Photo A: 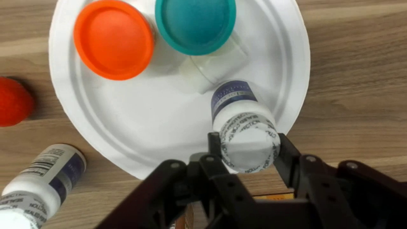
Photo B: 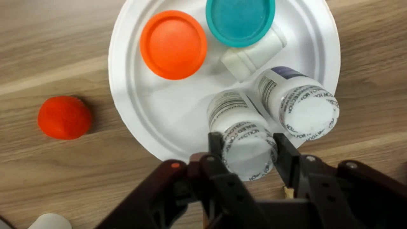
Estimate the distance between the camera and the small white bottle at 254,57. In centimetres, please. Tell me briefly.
Somewhere near 20.1 cm.
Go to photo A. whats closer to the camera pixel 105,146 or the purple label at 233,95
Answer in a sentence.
The purple label at 233,95 is nearer.
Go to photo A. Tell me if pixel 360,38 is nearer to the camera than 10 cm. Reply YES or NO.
NO
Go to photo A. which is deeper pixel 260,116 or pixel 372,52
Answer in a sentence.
It's pixel 372,52.
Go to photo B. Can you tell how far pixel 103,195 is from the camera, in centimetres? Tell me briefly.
29.2 cm.
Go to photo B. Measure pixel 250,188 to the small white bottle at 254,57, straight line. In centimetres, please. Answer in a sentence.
That's roughly 17.3 cm.
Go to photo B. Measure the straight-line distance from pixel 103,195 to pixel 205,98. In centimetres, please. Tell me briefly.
Looks like 17.9 cm.
